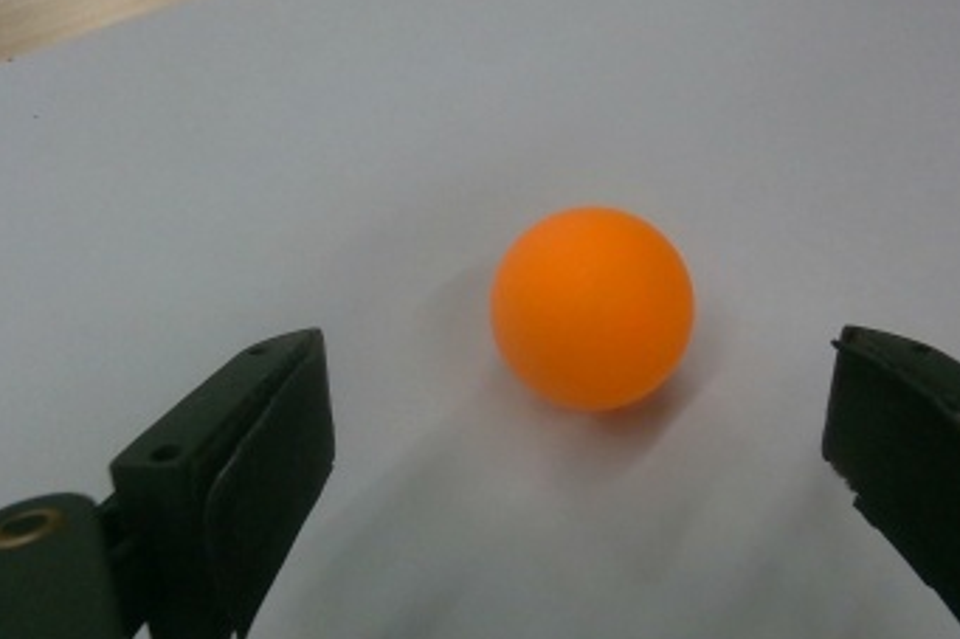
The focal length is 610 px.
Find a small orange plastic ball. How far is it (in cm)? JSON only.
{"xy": [592, 311], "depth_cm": 10.6}
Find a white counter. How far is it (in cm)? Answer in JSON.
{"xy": [344, 153], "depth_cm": 17.7}
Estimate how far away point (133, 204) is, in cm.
16.4
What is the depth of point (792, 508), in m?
0.121
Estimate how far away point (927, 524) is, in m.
0.067
